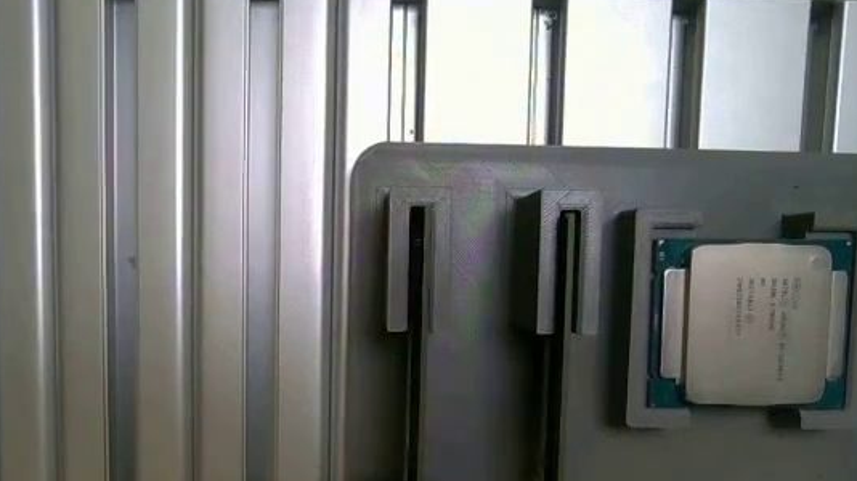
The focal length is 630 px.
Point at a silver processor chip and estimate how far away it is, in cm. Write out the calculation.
Location: (758, 307)
Edge pixels: (753, 404), (762, 244)
Size in the image = sqrt((762 - 753)^2 + (404 - 244)^2) = 160 px
Actual size ≈ 4.2 cm
Distance = focal length * actual size / size in the image = 630 * 4.2 / 160 = 16.5 cm
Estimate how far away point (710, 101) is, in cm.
17.9
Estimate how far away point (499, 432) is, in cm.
17.7
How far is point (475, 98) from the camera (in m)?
0.178
